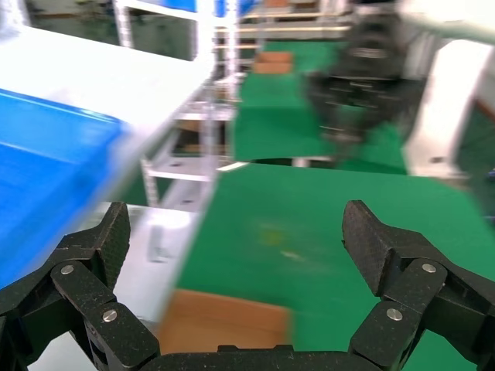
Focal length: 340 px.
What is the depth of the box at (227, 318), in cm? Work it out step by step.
Actual size ≈ 19.7 cm
Edges: (162, 322), (289, 316)
Size in the image = √((289 - 162)² + (322 - 316)²) = 127 px
Depth = focal length · actual size / size in the image = 340 · 19.7 / 127 = 52.7 cm
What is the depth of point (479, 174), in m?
2.424
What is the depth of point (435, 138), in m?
1.805
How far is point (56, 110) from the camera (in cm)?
37.0
